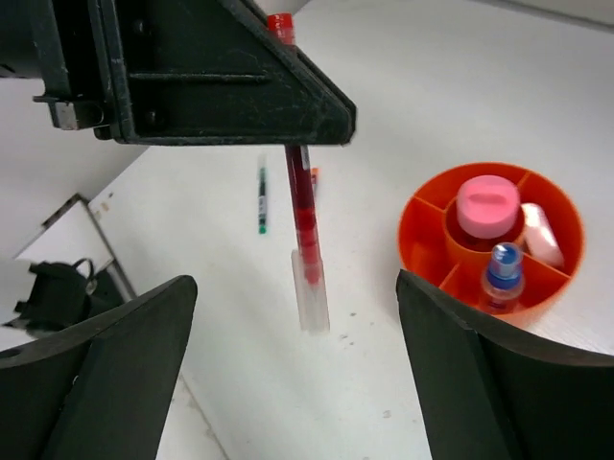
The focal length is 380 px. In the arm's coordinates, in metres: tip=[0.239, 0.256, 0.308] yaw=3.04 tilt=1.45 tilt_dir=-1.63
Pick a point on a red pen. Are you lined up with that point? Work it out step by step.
Red pen: pixel (305, 231)
Where the gripper would land if lowered vertically: (403, 396)
Gap right in the image ≈ 0.001 m
Gap up in the image ≈ 0.027 m
Image right, in the arm's axes = (cos(yaw), sin(yaw)) = (cos(3.04), sin(3.04)) = (-0.995, 0.101)
Image up, in the arm's axes = (-sin(yaw), cos(yaw)) = (-0.101, -0.995)
Move = gap right * image right + gap up * image up = 0.001 * (-0.995, 0.101) + 0.027 * (-0.101, -0.995) = (-0.004, -0.027) m
New position = tip + move = (0.239, 0.256) + (-0.004, -0.027) = (0.235, 0.229) m
Distance to move = sqrt((-0.004)^2 + (-0.027)^2) = 0.027 m
Lined up (within 0.02 m)? 0.027 >= 0.02, so no
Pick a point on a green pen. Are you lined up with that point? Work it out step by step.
Green pen: pixel (261, 196)
Where the gripper would land if lowered vertically: (403, 396)
Gap right in the image ≈ -0.164 m
Gap up in the image ≈ 0.279 m
Image right, in the arm's axes = (cos(yaw), sin(yaw)) = (cos(3.04), sin(3.04)) = (-0.995, 0.101)
Image up, in the arm's axes = (-sin(yaw), cos(yaw)) = (-0.101, -0.995)
Move = gap right * image right + gap up * image up = -0.164 * (-0.995, 0.101) + 0.279 * (-0.101, -0.995) = (0.135, -0.294) m
New position = tip + move = (0.239, 0.256) + (0.135, -0.294) = (0.374, -0.038) m
Distance to move = sqrt(0.135^2 + (-0.294)^2) = 0.324 m
Lined up (within 0.02 m)? 0.324 >= 0.02, so no
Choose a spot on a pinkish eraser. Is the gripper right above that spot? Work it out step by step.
Pinkish eraser: pixel (539, 235)
Where the gripper would land if lowered vertically: (403, 396)
Gap right in the image ≈ 0.146 m
Gap up in the image ≈ 0.111 m
Image right, in the arm's axes = (cos(yaw), sin(yaw)) = (cos(3.04), sin(3.04)) = (-0.995, 0.101)
Image up, in the arm's axes = (-sin(yaw), cos(yaw)) = (-0.101, -0.995)
Move = gap right * image right + gap up * image up = 0.146 * (-0.995, 0.101) + 0.111 * (-0.101, -0.995) = (-0.156, -0.096) m
New position = tip + move = (0.239, 0.256) + (-0.156, -0.096) = (0.083, 0.160) m
Distance to move = sqrt((-0.156)^2 + (-0.096)^2) = 0.183 m
Lined up (within 0.02 m)? 0.183 >= 0.02, so no
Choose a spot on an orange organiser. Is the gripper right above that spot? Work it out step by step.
Orange organiser: pixel (413, 251)
Where the gripper would land if lowered vertically: (403, 396)
Gap right in the image ≈ 0.035 m
Gap up in the image ≈ 0.128 m
Image right, in the arm's axes = (cos(yaw), sin(yaw)) = (cos(3.04), sin(3.04)) = (-0.995, 0.101)
Image up, in the arm's axes = (-sin(yaw), cos(yaw)) = (-0.101, -0.995)
Move = gap right * image right + gap up * image up = 0.035 * (-0.995, 0.101) + 0.128 * (-0.101, -0.995) = (-0.048, -0.124) m
New position = tip + move = (0.239, 0.256) + (-0.048, -0.124) = (0.191, 0.132) m
Distance to move = sqrt((-0.048)^2 + (-0.124)^2) = 0.133 m
Lined up (within 0.02 m)? 0.133 >= 0.02, so no
